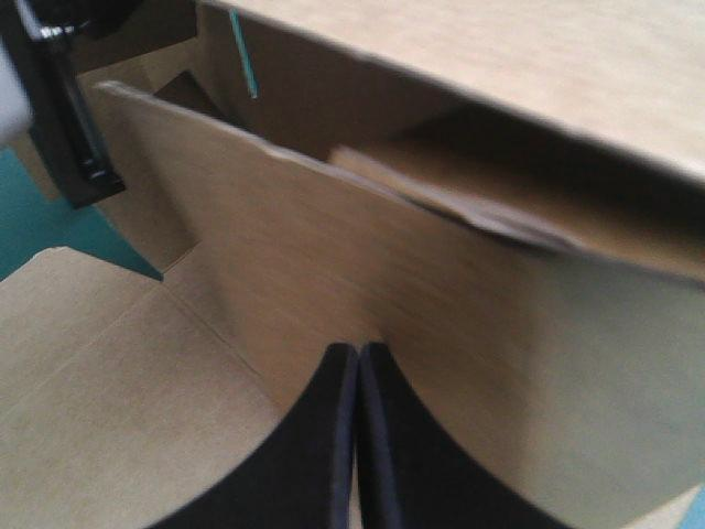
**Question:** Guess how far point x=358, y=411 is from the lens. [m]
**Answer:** 0.101 m

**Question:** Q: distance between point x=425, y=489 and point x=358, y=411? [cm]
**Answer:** 3.4 cm

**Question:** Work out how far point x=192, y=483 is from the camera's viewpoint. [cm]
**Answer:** 27.7 cm

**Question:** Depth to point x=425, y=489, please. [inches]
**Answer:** 2.7 in

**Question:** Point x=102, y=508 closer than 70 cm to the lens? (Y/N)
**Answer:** Y

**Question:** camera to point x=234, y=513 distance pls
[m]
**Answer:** 0.061 m

